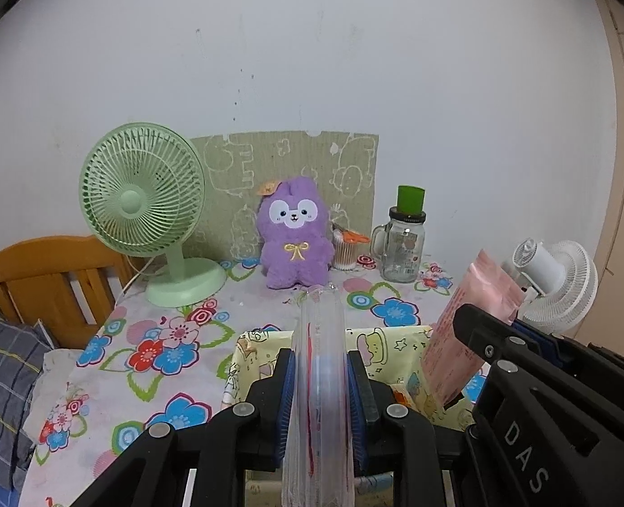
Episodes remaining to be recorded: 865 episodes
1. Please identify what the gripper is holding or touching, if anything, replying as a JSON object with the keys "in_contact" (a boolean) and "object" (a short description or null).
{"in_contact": true, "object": "long transparent plastic item with a red line along it"}
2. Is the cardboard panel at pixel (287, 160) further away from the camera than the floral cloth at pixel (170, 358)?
yes
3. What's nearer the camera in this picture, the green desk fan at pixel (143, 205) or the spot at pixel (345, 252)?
green desk fan
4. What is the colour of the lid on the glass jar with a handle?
The lid on the glass jar is green.
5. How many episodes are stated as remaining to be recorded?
865 episodes
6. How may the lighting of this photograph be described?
The scene is lit by fairly even, soft indoor light without harsh shadows.
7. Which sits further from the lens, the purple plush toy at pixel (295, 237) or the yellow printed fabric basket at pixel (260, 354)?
purple plush toy
